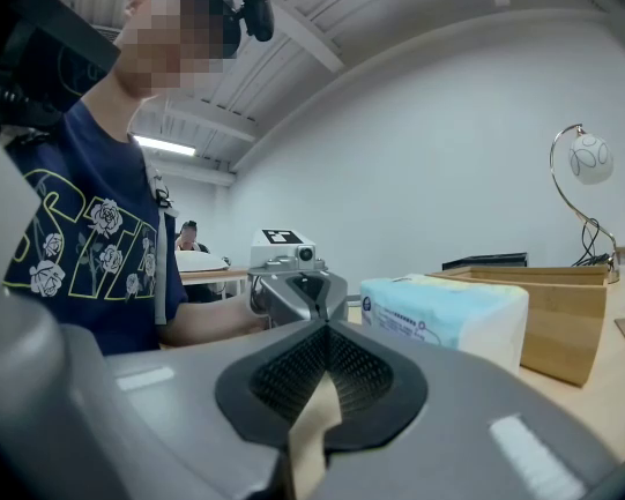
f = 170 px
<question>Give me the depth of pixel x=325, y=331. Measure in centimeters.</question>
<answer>I'd say 10 cm.</answer>
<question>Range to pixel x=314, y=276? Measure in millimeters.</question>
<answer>Its depth is about 200 mm.</answer>
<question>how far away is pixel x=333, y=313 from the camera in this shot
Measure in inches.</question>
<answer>Looks like 5 in.</answer>
